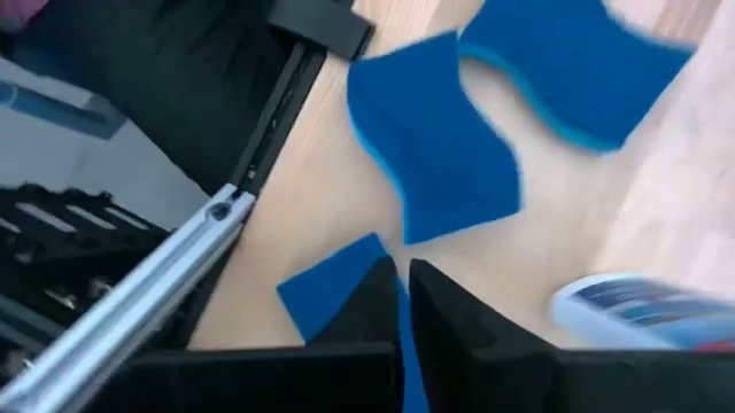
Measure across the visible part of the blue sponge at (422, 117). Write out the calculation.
Actual span ≈ 10.7 cm
Endpoints: (393, 52), (471, 225)
Span in pixels = sqrt((471 - 393)^2 + (225 - 52)^2) = 190 px
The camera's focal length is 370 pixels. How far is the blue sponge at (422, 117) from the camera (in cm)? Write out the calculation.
Depth = focal length * actual span / span in pixels = 370 * 10.7 / 190 = 20.8 cm
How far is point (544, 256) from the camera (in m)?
0.206
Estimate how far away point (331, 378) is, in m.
0.035
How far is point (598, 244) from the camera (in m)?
0.204
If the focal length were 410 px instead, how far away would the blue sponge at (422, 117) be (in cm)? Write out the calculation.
Depth = focal length * actual span / span in pixels = 410 * 10.7 / 190 = 23.1 cm
